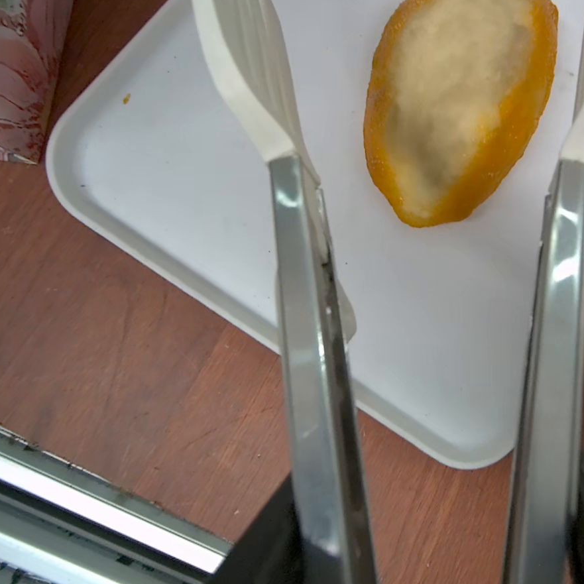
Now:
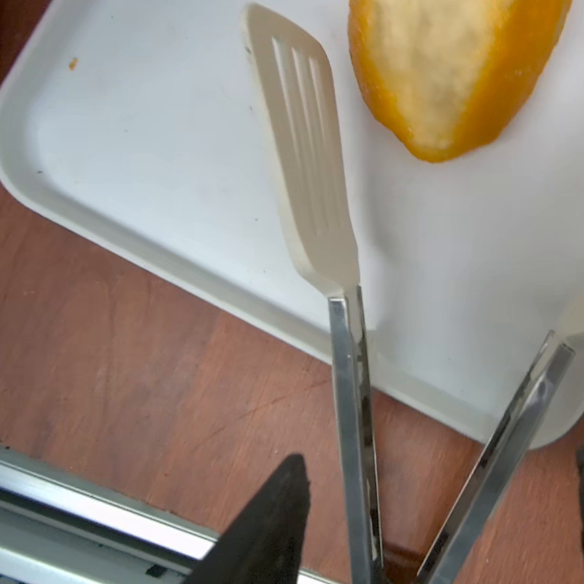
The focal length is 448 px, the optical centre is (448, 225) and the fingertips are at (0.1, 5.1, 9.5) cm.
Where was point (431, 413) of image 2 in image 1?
[398, 431]
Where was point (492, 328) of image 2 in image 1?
[451, 367]
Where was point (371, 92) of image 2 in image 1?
[375, 164]
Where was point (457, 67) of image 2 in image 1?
[447, 163]
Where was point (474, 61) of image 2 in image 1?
[461, 161]
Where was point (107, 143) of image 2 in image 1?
[148, 170]
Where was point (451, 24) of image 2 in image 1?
[448, 133]
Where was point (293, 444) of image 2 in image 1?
[275, 450]
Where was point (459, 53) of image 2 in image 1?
[450, 154]
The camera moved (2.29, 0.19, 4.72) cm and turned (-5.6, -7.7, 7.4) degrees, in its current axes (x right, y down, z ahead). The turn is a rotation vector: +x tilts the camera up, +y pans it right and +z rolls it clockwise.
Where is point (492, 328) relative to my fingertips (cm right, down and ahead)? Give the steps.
Match in image 1: (451, 367)
Lens distortion: small
With the camera's turn undone = (451, 367) rotated by (5.6, 7.7, -7.4) degrees = (526, 316)
Disparity in x = 526 - 492 = 34 px
Pixels from centre = 526 - 448 = 78 px
Depth = (focal length * move right - pixels from centre * move ahead) / disparity = (448 * 2.29 - 78 * 4.72) / 34 = (1025.92 - 368.16) / 34 = 657.76 / 34 = 19.3 cm
Right of the camera ~ 1.9 cm
Down from the camera ~ 4.2 cm
From the fingertips = (right, down, depth) - fingertips = (1.9, 4.2, 19.3) - (0.1, 5.1, 9.5) = (1.8, -0.9, 9.8) cm
Between the fingers? no
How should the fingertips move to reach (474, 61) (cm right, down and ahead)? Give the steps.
Match in image 1: (461, 161)
Lens distortion: small, but non-square pixels can throw off triangulation
Depth ~ 15.1 cm
Right of the camera ~ 0.9 cm
Down from the camera ~ -5.2 cm
From the fingertips = (right, down, depth) - fingertips = (0.9, -5.2, 15.1) - (0.1, 5.1, 9.5) = (0.8, -10.3, 5.6) cm
Between the fingers? no
